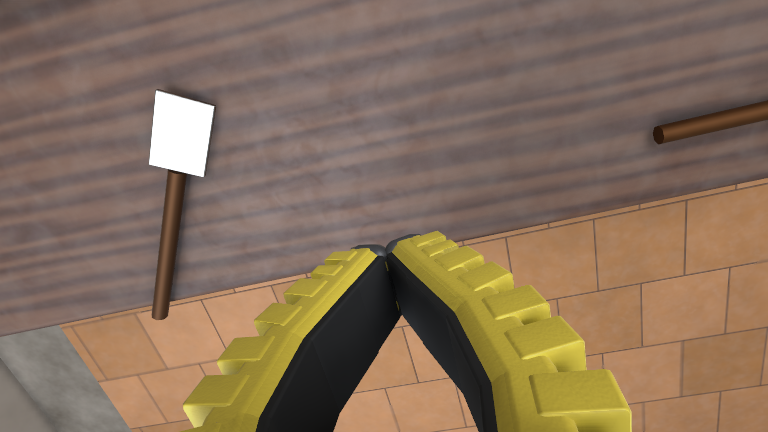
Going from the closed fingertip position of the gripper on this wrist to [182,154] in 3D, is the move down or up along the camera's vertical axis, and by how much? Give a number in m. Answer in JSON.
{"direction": "up", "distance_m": 0.103}

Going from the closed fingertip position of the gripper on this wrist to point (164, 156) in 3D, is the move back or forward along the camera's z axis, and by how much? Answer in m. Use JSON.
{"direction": "forward", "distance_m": 0.376}

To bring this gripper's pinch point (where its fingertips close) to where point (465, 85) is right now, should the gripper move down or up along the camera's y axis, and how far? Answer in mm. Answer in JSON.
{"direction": "up", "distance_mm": 182}

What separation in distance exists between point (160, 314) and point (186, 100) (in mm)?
336

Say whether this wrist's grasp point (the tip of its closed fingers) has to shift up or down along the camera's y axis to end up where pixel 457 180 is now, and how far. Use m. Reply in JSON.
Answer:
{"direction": "up", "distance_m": 0.070}

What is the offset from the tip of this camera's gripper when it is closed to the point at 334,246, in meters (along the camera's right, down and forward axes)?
(-0.076, 0.022, 0.437)

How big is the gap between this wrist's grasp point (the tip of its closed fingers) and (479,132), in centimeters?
40.4

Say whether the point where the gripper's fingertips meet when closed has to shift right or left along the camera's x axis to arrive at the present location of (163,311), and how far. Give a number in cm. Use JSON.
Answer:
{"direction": "left", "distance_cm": 34.6}

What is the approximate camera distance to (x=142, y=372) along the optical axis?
172.6 cm

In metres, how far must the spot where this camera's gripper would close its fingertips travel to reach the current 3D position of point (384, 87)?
0.39

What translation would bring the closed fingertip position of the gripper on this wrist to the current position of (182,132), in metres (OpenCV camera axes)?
(-0.262, -0.129, 0.366)

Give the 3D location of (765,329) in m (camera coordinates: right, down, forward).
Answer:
(1.450, 0.431, 1.495)

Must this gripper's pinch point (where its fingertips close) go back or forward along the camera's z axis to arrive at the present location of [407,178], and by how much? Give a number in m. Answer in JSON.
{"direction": "forward", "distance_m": 0.392}

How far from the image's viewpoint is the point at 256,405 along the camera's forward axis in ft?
0.26

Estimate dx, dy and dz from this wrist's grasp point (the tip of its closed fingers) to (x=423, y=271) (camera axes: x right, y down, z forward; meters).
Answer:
(0.008, -0.007, -0.028)

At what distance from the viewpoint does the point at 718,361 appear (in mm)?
1562

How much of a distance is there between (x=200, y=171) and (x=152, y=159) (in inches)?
2.33

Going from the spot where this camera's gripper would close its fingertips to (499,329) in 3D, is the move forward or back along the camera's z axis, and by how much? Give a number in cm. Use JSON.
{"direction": "back", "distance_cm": 5.8}

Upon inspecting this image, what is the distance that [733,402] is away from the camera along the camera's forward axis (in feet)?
5.37
